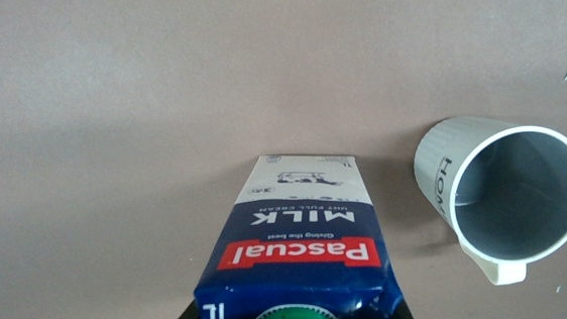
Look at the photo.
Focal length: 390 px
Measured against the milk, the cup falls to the right in the image.
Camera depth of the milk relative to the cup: closer.
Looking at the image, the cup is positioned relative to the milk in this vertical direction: up.
